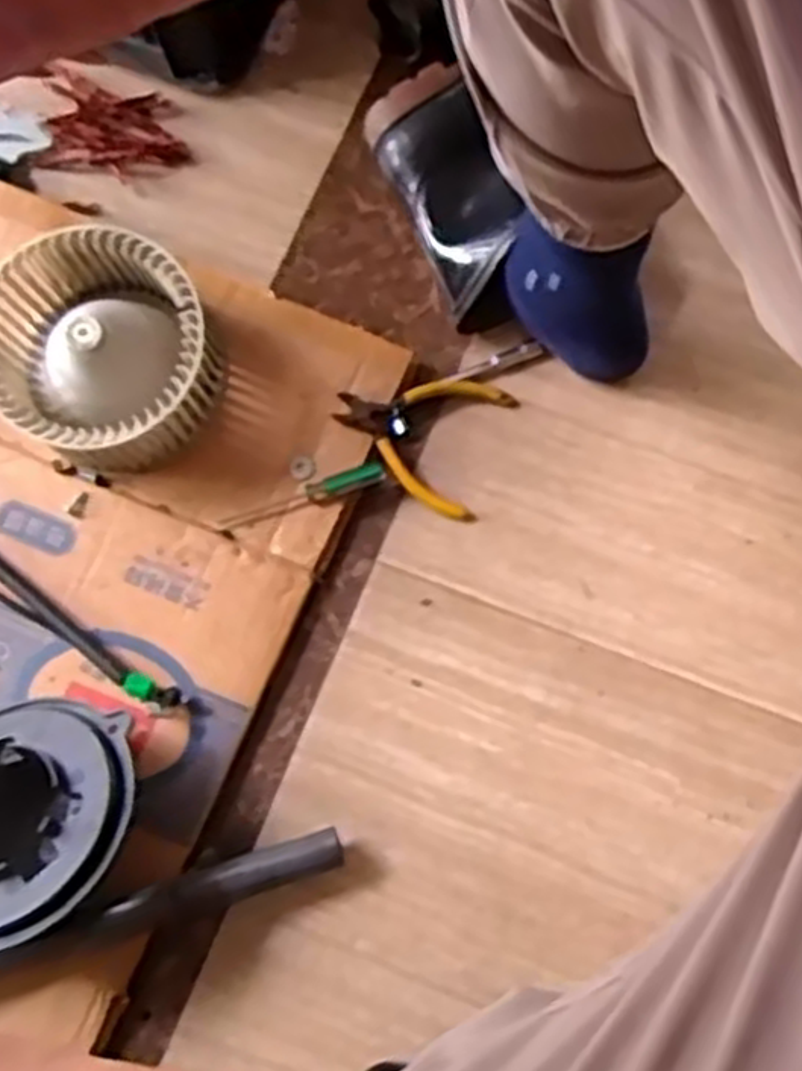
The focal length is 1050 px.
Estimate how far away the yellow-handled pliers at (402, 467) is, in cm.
72.8
